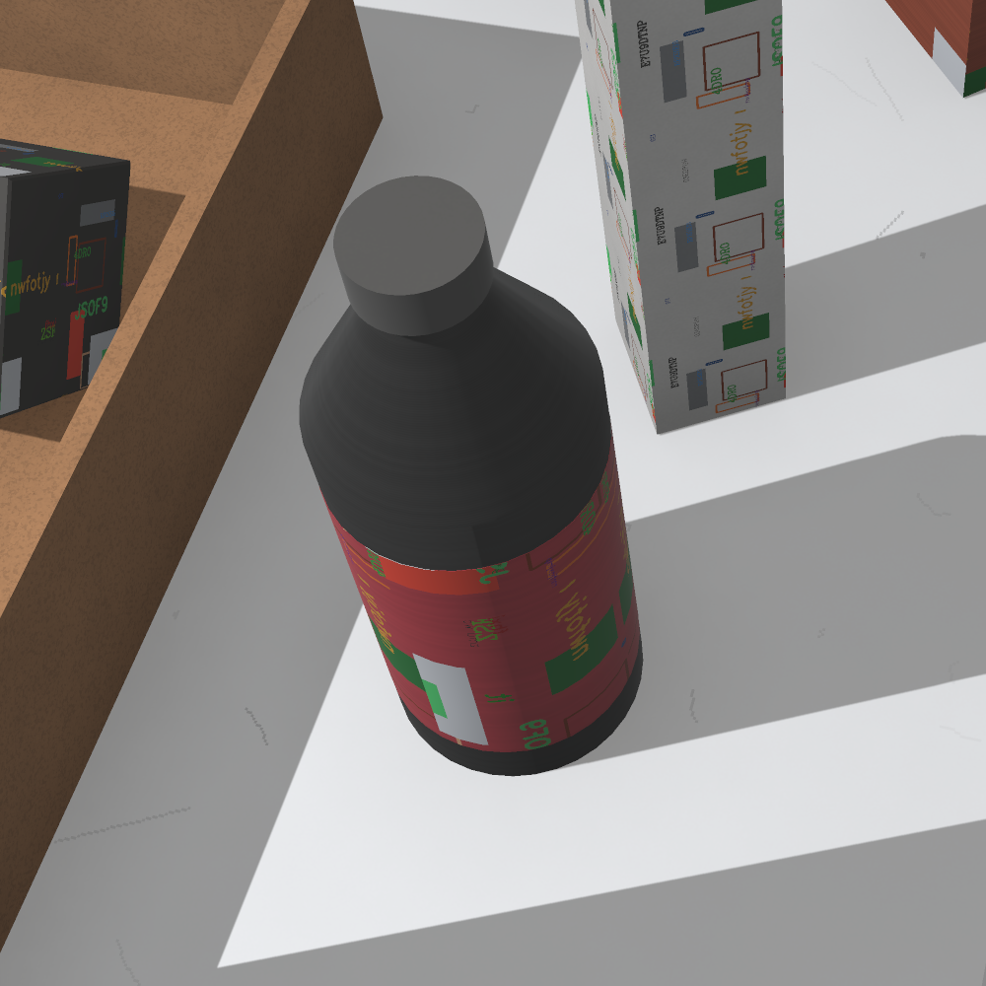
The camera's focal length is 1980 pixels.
Does the bottle near (x=473, y=487) sit beyond the 20cm mark from the camera? Answer: yes
Hey, which is nearer the camera, point (x=780, y=871) or point (x=329, y=493)? Answer: point (x=329, y=493)
how far away is point (x=584, y=107) from the bottle near (x=473, y=487)
Give it in cm. A rough figure will do. Answer: ~27cm
Give me the direct distance from point (x=219, y=3) to point (x=98, y=332). Give it in cm. A rough figure will do. Answer: ~11cm
